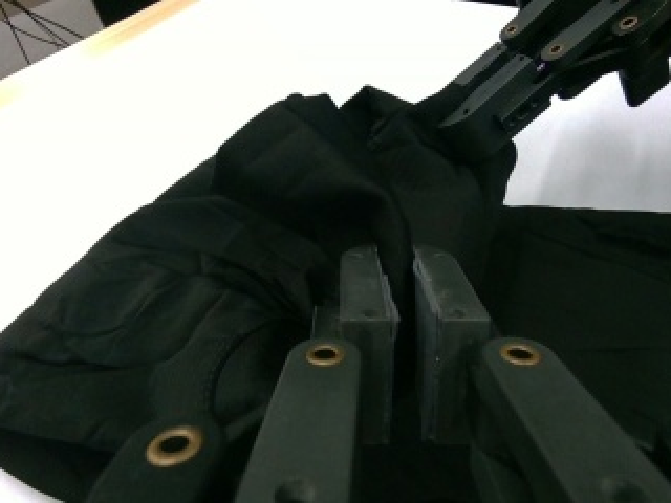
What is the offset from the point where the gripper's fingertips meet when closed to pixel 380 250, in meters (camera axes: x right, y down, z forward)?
(-0.003, -0.008, 0.005)

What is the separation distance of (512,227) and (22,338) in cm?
24.1

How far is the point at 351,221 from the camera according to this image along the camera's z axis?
0.126 metres

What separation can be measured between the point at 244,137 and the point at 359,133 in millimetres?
64

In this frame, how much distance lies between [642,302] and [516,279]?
0.056 metres

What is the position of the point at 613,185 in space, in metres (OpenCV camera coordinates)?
(0.166, -0.039, 0.262)

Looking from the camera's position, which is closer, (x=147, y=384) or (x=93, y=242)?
(x=147, y=384)

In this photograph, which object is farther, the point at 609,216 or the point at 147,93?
the point at 147,93

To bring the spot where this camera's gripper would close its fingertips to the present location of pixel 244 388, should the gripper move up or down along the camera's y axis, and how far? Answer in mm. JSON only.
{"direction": "down", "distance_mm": 42}

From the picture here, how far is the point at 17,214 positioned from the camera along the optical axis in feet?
0.922

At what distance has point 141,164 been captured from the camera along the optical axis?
30.7cm

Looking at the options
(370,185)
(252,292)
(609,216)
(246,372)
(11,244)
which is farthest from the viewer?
(11,244)

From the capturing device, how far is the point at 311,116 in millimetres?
131

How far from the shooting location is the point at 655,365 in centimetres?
18.1

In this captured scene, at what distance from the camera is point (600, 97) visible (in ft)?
1.065

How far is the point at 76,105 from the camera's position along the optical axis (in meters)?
0.366

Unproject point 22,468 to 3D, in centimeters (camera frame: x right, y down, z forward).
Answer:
(-11.6, 8.1, 17.3)

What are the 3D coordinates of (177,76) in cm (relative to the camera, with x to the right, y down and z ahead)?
(-13.3, -14.8, 38.9)

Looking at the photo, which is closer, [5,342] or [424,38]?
[5,342]

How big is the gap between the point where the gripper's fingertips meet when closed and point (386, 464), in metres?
0.088

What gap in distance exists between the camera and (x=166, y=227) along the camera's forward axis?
0.738 ft

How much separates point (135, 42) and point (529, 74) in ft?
1.329

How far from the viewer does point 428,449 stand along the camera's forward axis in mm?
167

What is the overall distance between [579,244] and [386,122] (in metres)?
0.126

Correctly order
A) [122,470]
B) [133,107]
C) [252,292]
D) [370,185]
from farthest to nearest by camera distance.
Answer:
[133,107]
[252,292]
[370,185]
[122,470]

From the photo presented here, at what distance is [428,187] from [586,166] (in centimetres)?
16.8

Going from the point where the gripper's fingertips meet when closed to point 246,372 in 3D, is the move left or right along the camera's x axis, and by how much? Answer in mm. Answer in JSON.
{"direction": "left", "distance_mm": 47}
